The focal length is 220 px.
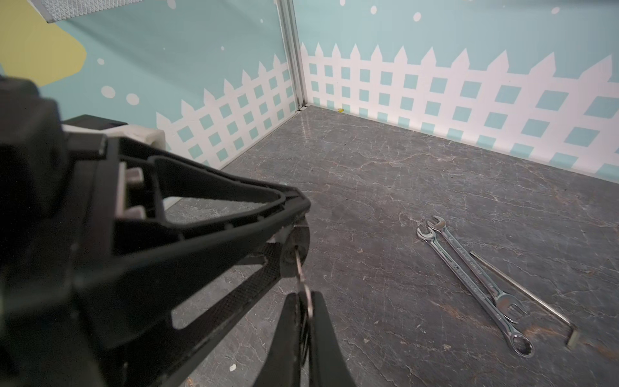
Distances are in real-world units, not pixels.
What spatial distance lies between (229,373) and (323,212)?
25.4 centimetres

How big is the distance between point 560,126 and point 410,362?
0.464 m

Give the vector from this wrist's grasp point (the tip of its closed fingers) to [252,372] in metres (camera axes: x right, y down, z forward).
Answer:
(-0.062, 0.160, 0.166)

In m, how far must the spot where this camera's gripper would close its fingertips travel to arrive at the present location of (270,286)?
0.021

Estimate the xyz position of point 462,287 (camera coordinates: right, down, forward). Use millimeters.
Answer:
(207, 126, 283)

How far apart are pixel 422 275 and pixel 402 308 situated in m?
0.054

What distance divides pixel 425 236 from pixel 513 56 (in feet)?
1.108

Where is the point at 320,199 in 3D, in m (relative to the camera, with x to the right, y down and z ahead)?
(0.031, 0.026, 0.428)

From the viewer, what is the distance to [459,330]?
25.4 cm

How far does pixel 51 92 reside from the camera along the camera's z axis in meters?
0.354

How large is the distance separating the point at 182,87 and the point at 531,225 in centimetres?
69.2

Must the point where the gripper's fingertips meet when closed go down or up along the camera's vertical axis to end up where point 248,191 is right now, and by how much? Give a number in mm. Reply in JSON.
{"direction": "up", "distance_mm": 48}

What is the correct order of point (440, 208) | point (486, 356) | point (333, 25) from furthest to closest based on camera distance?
point (333, 25)
point (440, 208)
point (486, 356)

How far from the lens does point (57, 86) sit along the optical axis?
0.357 metres

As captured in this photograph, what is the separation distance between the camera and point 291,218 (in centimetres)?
9.3

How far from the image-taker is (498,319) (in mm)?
249

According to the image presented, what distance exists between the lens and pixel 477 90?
17.12 inches

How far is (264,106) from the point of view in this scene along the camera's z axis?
68.3cm

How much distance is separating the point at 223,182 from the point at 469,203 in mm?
416

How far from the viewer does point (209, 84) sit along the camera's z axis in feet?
1.756

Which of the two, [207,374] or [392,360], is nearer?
[392,360]

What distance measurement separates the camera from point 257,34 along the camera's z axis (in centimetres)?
58.1

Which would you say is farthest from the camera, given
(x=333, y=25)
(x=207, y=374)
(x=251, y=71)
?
(x=251, y=71)

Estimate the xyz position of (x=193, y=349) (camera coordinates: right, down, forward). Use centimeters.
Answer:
(-3.9, 5.5, 7.7)

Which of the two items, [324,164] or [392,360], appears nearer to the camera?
[392,360]

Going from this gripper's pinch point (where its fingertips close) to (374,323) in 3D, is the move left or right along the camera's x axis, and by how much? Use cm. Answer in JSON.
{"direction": "right", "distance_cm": 9.0}
